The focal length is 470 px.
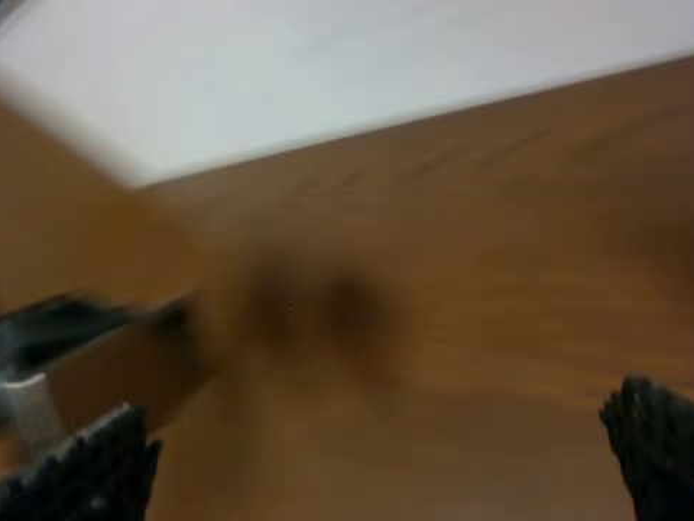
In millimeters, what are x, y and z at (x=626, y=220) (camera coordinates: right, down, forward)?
(238, -34, 389)

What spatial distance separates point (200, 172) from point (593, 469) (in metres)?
0.765

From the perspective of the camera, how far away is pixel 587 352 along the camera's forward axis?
35.5cm

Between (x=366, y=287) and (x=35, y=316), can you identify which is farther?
(x=366, y=287)

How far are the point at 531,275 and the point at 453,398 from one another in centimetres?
12.8

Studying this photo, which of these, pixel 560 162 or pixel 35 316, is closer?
pixel 35 316

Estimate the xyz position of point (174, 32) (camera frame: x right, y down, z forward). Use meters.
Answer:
(-0.220, -0.291, 0.601)

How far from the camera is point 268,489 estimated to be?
0.451 meters

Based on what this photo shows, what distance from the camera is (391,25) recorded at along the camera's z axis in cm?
50.9

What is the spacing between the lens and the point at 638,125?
16.81 inches

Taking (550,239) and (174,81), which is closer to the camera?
(550,239)

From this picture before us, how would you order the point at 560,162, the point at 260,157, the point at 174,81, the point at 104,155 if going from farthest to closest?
the point at 104,155
the point at 260,157
the point at 174,81
the point at 560,162

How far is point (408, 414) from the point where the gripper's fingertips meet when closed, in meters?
0.335

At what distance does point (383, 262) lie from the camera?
515 mm

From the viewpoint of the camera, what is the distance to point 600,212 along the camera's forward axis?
1.330 feet

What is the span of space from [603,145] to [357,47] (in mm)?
291

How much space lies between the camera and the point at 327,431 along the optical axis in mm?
447

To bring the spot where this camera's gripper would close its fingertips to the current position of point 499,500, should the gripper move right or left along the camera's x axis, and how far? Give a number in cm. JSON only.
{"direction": "right", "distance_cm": 10.9}

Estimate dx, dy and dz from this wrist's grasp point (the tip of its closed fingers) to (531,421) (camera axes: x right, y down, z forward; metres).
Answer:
(0.138, 0.089, 0.258)

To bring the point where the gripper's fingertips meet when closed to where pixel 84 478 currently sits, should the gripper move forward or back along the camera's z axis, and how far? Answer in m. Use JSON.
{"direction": "back", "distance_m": 0.020}

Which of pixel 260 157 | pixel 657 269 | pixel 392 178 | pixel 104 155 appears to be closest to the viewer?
pixel 657 269

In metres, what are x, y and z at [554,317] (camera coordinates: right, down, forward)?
(0.172, 0.047, 0.382)

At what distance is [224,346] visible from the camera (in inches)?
23.20

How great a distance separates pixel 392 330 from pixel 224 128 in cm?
46.4

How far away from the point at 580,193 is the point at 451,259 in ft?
0.438

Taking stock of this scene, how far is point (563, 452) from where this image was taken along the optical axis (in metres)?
0.331

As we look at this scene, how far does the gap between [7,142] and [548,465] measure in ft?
3.190
